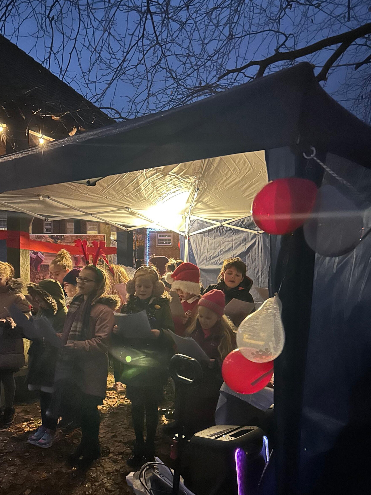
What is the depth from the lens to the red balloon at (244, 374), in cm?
169.1
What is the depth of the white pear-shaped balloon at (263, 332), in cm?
145.9
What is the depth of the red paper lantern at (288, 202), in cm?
134.7
